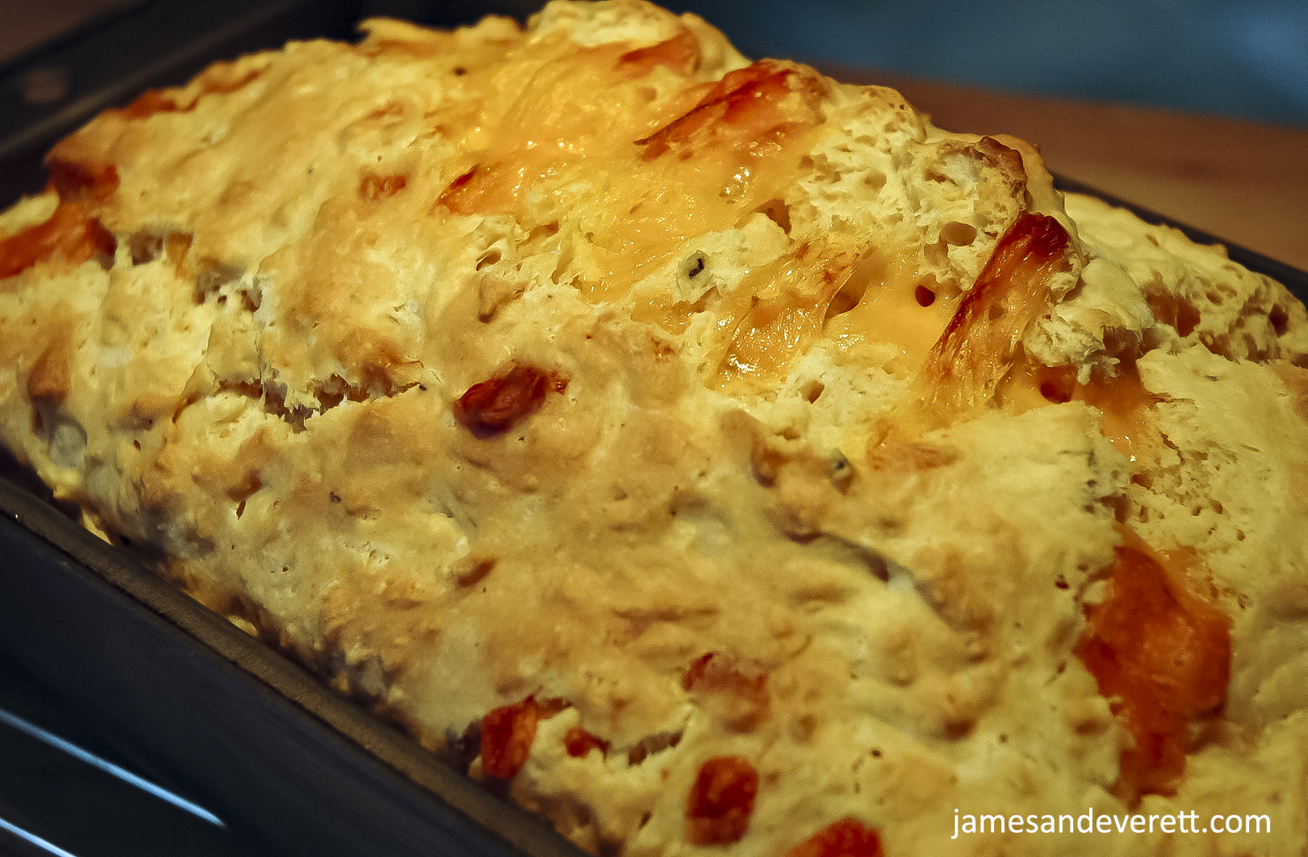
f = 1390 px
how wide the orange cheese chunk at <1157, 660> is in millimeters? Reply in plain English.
Something like 17 millimeters.
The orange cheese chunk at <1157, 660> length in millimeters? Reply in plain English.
Maybe 29 millimeters.
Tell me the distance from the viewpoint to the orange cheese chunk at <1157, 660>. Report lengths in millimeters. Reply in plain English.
Looks like 158 millimeters.
